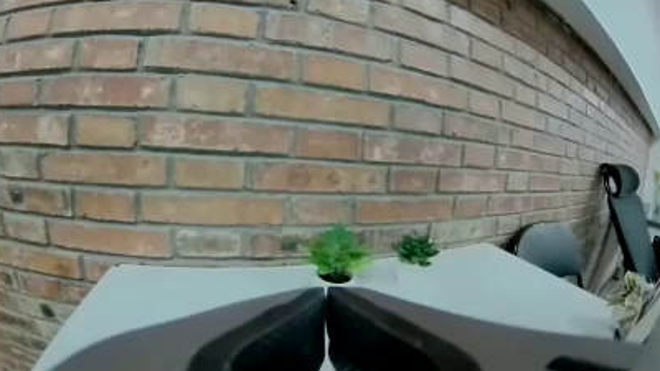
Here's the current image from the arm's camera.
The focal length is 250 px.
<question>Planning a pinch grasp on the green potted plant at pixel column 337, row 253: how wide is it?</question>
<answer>2.7in</answer>
